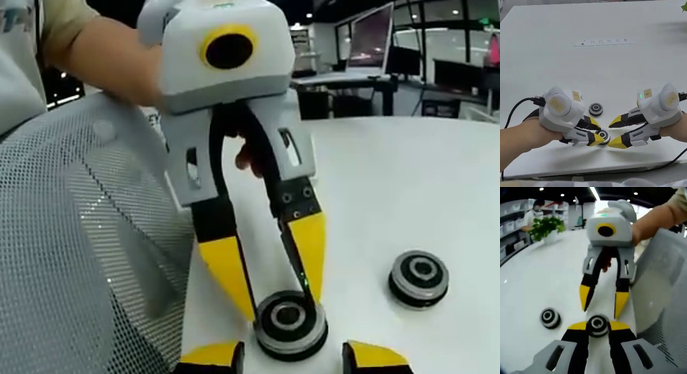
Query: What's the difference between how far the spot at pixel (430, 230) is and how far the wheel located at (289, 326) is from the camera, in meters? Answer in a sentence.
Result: Along the optical axis, the spot at pixel (430, 230) is offset behind the wheel located at (289, 326) by 0.063 m.
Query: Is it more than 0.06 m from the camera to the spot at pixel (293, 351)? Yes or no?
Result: Yes.
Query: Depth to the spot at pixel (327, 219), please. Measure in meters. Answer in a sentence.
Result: The camera depth at the spot at pixel (327, 219) is 0.221 m.
